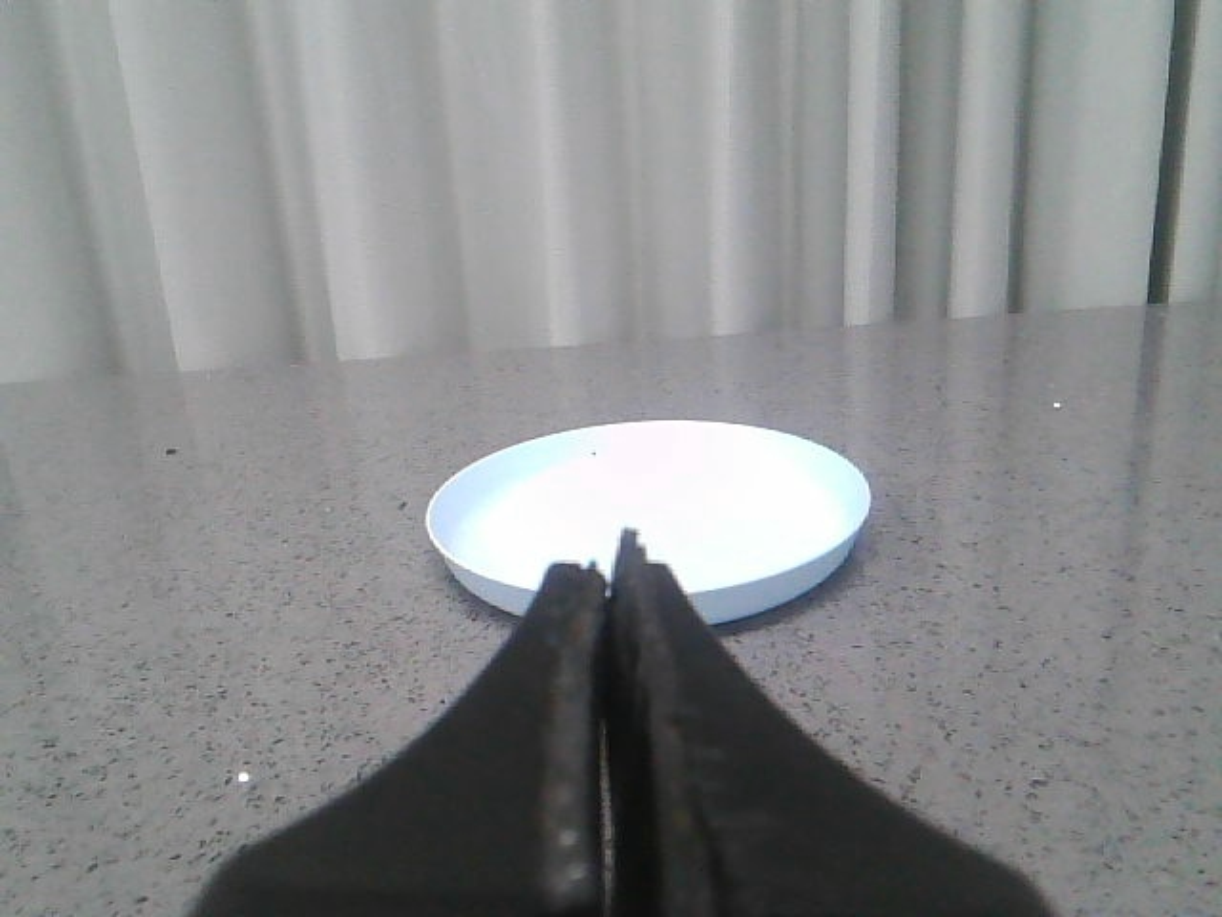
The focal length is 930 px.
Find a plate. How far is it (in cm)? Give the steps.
Location: (753, 511)
Edge pixels: (428, 510), (860, 527)
Apparent span = √((860 − 428)² + (527 − 510)²) = 432 px
Real span ≈ 17.5 cm
Distance = focal length × real span / apparent span = 930 × 17.5 / 432 = 37.7 cm
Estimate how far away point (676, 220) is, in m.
0.74
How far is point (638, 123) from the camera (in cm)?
72.3
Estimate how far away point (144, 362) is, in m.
0.76
